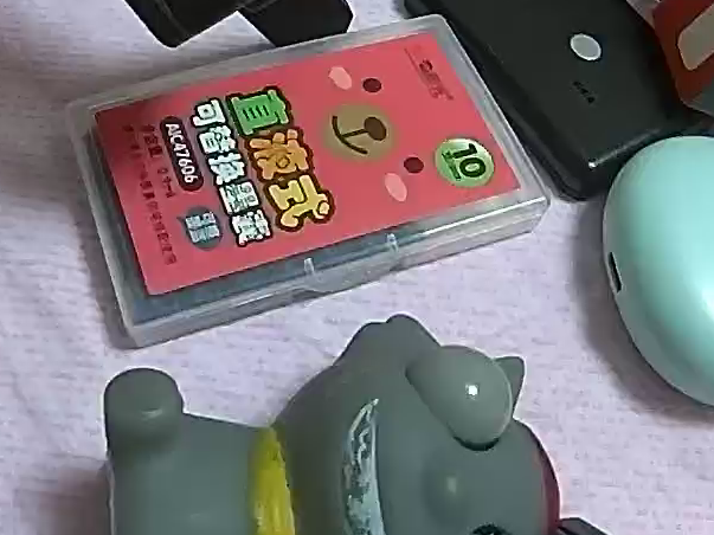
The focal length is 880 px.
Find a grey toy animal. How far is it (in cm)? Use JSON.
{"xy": [393, 506], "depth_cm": 10.9}
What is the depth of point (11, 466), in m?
0.16
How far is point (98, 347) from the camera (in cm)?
16.6
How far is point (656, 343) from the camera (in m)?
0.15
